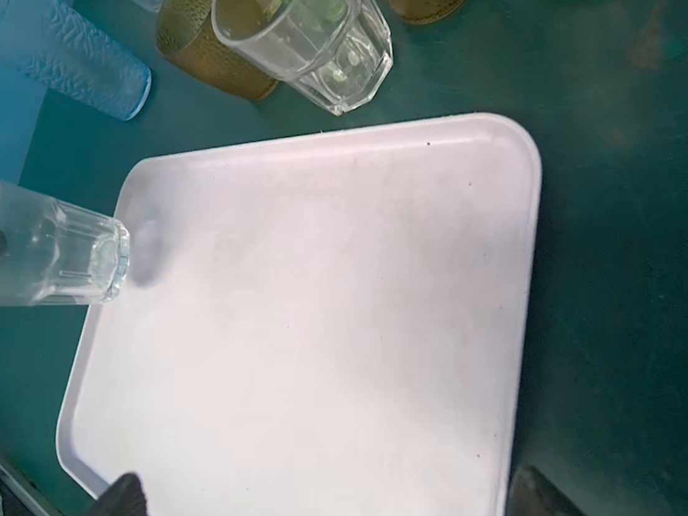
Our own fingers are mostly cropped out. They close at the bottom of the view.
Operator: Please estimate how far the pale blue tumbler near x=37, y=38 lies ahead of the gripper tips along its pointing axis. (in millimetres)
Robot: 363 mm.
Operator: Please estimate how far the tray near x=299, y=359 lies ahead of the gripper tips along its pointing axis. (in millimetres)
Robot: 140 mm.
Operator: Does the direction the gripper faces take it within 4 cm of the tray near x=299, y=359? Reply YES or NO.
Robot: NO.
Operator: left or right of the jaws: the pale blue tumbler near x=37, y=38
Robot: Left.
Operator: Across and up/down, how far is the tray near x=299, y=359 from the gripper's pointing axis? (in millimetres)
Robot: 7 mm to the left / 82 mm down.
